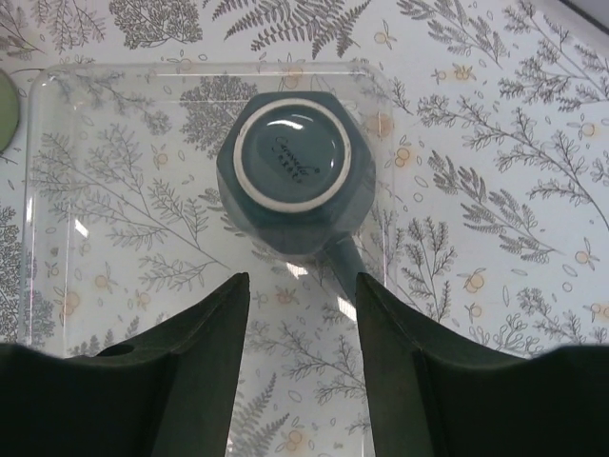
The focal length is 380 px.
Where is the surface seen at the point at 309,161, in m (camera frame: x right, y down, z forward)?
(0.002, -0.028, 0.148)

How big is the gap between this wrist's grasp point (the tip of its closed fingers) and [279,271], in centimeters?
11.1

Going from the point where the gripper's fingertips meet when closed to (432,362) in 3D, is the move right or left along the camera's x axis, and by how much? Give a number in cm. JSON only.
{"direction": "right", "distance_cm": 2.3}

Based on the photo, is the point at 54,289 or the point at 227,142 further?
the point at 54,289

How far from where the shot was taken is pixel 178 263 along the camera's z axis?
261mm

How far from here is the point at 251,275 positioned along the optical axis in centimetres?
25.9

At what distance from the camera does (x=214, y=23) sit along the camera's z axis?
27.5cm

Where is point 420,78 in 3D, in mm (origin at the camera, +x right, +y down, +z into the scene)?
(83, -110, 266)

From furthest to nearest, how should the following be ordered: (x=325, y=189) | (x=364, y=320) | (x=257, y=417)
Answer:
(x=257, y=417) → (x=325, y=189) → (x=364, y=320)

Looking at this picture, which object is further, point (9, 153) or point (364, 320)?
point (9, 153)

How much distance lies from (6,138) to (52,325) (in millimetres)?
139

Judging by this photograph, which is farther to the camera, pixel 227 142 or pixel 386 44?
pixel 386 44

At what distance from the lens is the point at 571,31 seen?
0.27m

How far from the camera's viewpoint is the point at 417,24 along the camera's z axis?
270 mm

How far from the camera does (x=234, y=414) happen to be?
25.2 centimetres

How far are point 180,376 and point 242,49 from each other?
0.854 feet

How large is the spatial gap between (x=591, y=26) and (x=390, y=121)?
0.527 ft

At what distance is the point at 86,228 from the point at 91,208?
15mm

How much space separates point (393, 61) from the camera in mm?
268

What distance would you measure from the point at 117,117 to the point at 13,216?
4.08 inches

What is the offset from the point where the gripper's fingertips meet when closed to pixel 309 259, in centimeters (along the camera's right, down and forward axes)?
(0.5, -0.1, 10.9)

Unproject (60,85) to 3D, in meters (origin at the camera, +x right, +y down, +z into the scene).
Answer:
(-0.182, -0.110, 0.275)

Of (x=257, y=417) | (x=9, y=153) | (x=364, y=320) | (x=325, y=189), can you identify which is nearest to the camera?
(x=364, y=320)

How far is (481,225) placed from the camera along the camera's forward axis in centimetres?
25.6

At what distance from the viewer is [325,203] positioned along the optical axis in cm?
14.5

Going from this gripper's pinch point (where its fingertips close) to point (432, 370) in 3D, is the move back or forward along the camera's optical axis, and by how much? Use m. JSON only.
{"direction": "back", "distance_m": 0.089}

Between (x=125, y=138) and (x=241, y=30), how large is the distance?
0.381 feet
